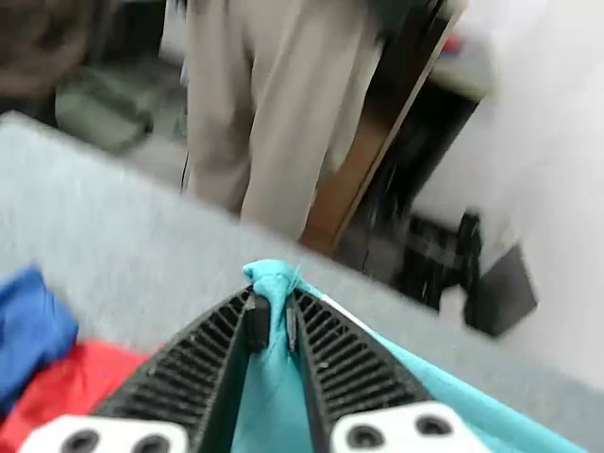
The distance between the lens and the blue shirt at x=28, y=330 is 16.8 inches.
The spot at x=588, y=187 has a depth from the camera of 40.2 inches.
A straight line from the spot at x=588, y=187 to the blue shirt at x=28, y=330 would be 45.2 inches long.
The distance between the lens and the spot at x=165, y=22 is 79.8 inches.
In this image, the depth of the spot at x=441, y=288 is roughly 56.6 inches.
